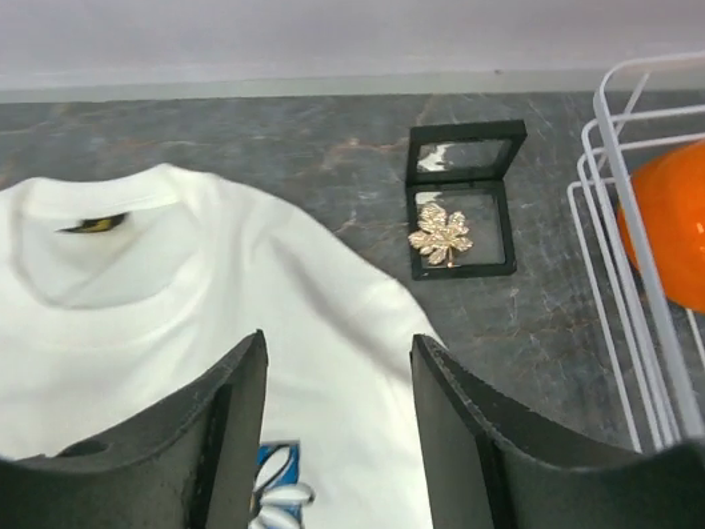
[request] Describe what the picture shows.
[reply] Two dark gripper fingers reach over a white shirt on a dark marbled surface, near a small open black case with a gold leaf-shaped ornament and a white wire rack holding something orange.
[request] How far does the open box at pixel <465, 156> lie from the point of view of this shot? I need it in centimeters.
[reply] 34 cm
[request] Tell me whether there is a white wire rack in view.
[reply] Yes, there is.
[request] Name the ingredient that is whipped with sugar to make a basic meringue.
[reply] Egg whites
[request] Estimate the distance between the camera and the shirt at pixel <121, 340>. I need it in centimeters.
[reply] 35 cm
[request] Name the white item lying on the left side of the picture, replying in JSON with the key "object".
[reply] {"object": "shirt"}
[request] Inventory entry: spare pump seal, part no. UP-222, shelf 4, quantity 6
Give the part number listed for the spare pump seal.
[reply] UP-222
